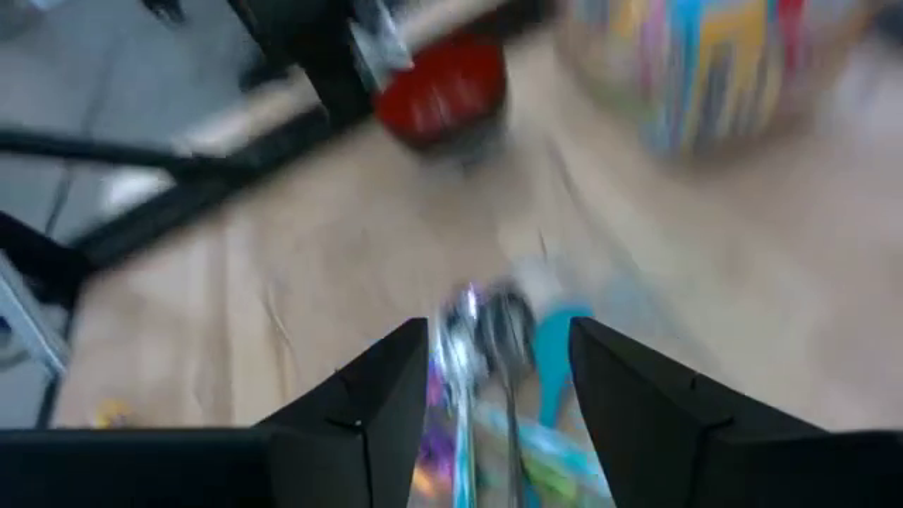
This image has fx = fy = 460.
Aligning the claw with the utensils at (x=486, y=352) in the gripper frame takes 0.8 centimeters to the right and 9.3 centimeters down.
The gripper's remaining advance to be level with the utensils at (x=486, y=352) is 14.0 centimeters.
